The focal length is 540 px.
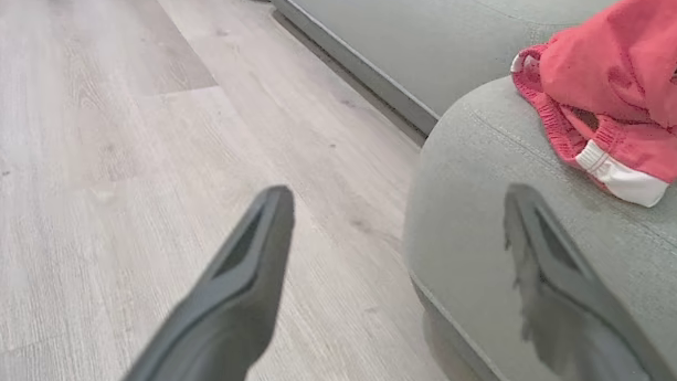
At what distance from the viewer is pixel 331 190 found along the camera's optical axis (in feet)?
3.220

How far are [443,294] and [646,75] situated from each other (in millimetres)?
318

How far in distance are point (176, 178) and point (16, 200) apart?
0.243m

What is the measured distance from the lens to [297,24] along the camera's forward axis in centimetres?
152.4

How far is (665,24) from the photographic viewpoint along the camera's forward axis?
0.376 metres

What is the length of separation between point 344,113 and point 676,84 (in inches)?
34.19

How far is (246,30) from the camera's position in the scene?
1601 mm

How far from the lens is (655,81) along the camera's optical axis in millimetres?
378

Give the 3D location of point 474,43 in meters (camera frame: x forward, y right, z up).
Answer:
(0.842, 0.218, 0.240)

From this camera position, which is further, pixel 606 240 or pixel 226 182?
pixel 226 182

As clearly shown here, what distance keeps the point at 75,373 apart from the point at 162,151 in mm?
479

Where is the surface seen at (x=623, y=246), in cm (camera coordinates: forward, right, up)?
(39.4, 21.7, -4.4)

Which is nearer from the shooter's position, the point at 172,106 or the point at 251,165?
the point at 251,165

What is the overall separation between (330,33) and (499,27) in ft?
1.913

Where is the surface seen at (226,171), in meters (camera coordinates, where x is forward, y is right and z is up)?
(1.020, -0.202, 0.038)

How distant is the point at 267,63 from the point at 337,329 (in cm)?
86.7

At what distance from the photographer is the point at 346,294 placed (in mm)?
789

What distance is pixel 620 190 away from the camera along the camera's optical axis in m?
0.397

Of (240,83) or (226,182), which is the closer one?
(226,182)

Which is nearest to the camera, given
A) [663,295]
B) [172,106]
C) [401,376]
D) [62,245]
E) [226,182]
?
[663,295]

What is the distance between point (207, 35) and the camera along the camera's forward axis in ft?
5.108

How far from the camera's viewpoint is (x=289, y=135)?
1.130 metres

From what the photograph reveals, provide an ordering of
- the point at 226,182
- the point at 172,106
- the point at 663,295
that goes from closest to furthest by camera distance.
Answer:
the point at 663,295
the point at 226,182
the point at 172,106
